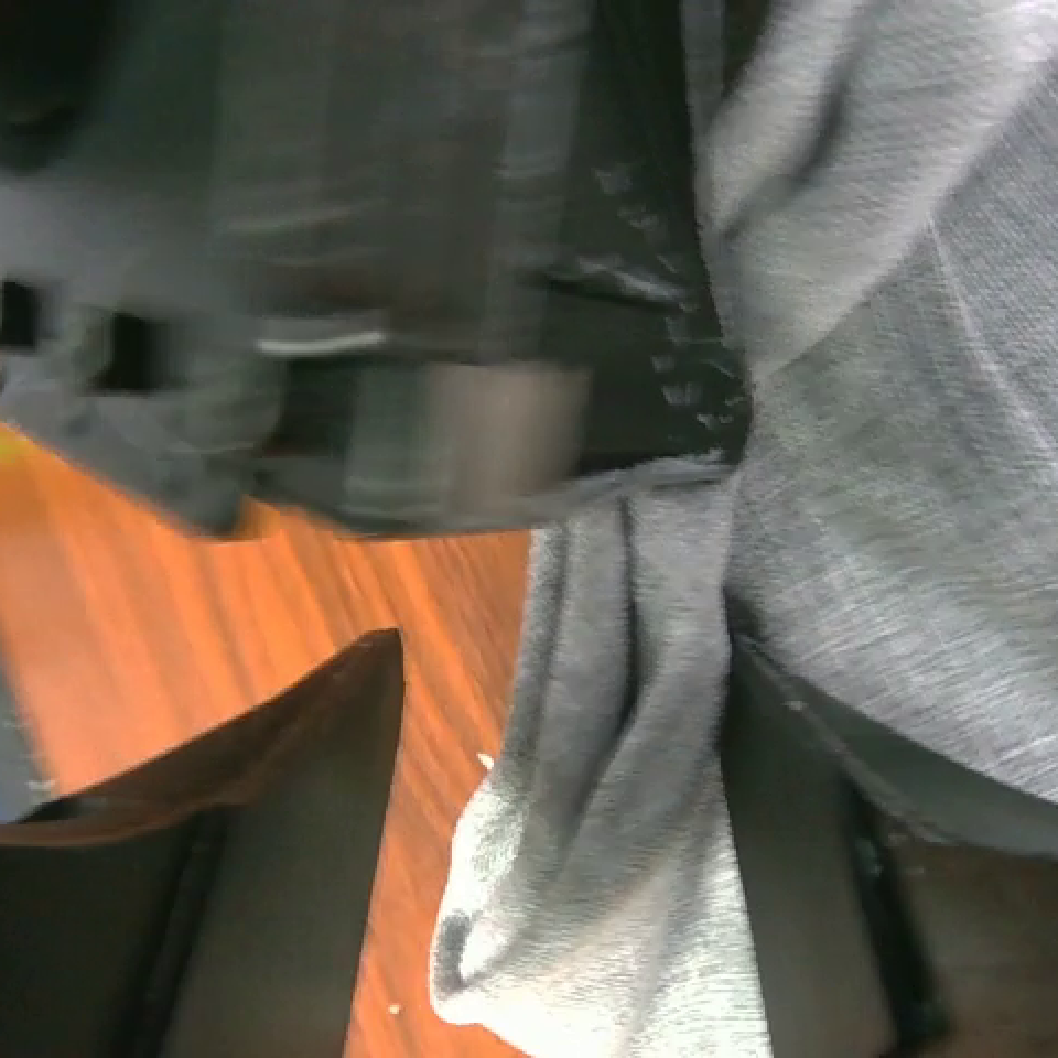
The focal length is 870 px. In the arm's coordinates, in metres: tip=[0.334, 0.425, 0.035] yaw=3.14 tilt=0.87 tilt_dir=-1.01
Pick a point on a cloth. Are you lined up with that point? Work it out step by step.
Cloth: at (977, 203)
Going straight down, the gripper lands at: (554, 647)
Offset right in the picture ≈ 0.060 m
Offset up in the picture ≈ 0.069 m
Picture right, in the arm's axes = (cos(yaw), sin(yaw)) = (cos(3.14), sin(3.14)) = (-1.000, 0.002)
Picture up, in the arm's axes = (-sin(yaw), cos(yaw)) = (-0.002, -1.000)
Move = offset right · picture right + offset up · picture up = 0.060 · (-1.000, 0.002) + 0.069 · (-0.002, -1.000) = (-0.060, -0.069) m
Goal = tip + move = (0.334, 0.425) + (-0.060, -0.069) = (0.274, 0.356) m
Distance to move = √((-0.060)² + (-0.069)²) = 0.091 m
Lined up (within 0.02 m)? 0.091 ≥ 0.02, so no
